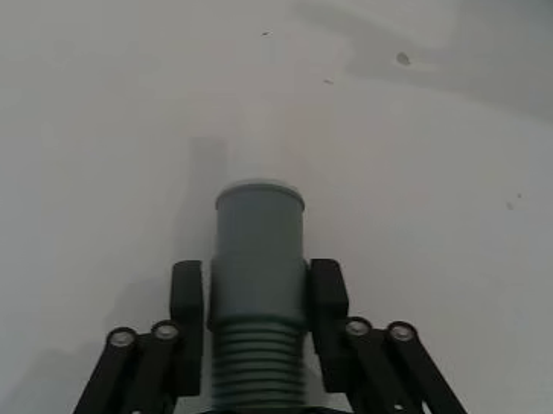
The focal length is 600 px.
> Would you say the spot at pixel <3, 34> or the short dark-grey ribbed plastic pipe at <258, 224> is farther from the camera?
The spot at pixel <3, 34>.
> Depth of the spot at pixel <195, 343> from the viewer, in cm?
14.4 cm.
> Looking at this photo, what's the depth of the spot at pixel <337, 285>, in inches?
6.1 in.
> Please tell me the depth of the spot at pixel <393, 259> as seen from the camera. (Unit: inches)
7.6 in.
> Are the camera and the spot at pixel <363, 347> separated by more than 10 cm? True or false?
True.
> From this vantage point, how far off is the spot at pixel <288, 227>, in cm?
16.7 cm.
